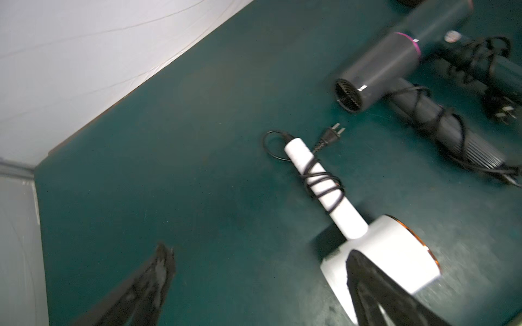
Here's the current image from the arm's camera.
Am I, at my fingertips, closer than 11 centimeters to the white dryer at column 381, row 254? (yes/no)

No.

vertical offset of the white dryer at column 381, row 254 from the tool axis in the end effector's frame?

11.0 centimeters down.

